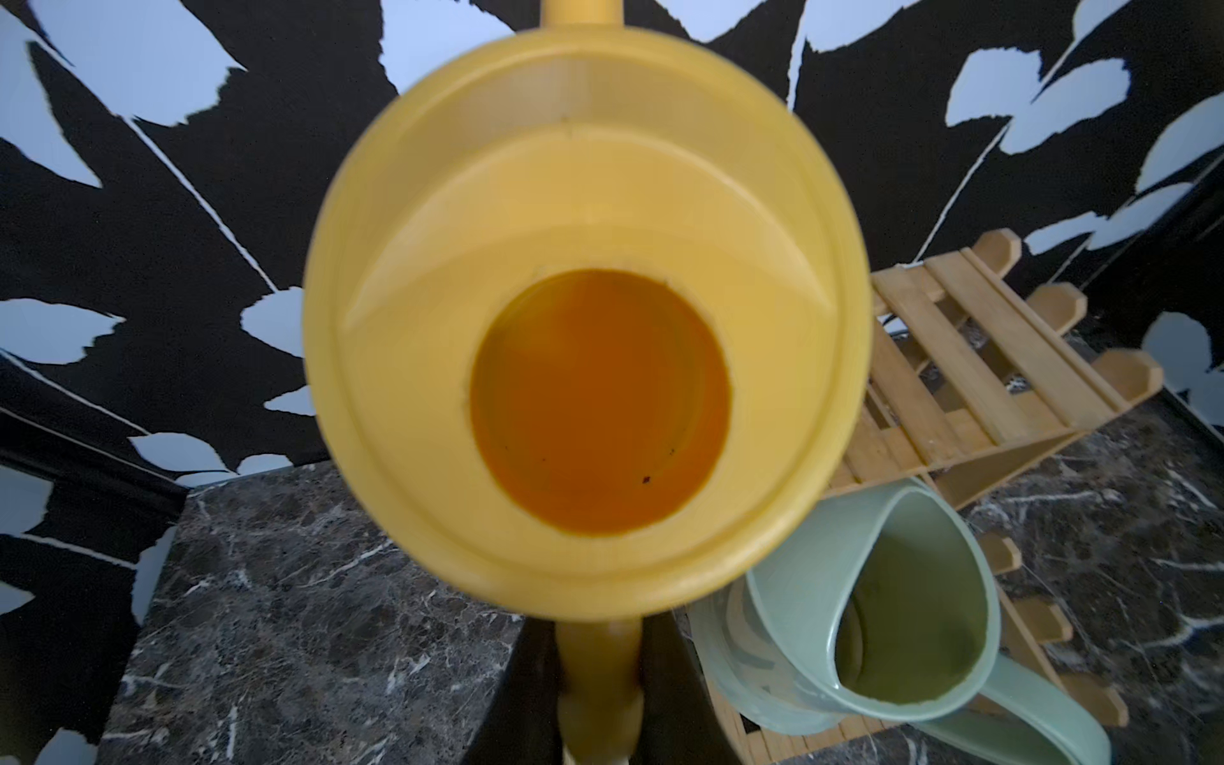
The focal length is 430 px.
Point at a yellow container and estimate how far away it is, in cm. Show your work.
Pixel: (588, 147)
Endpoints: (356, 495), (819, 148)
Apparent size = √((819 − 356)² + (495 − 148)²) = 579 px
True size ≈ 8.1 cm
Depth = focal length × true size / apparent size = 430 × 8.1 / 579 = 6.0 cm
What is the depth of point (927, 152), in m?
0.361
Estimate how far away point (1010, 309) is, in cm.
21.7
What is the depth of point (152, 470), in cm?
49.8
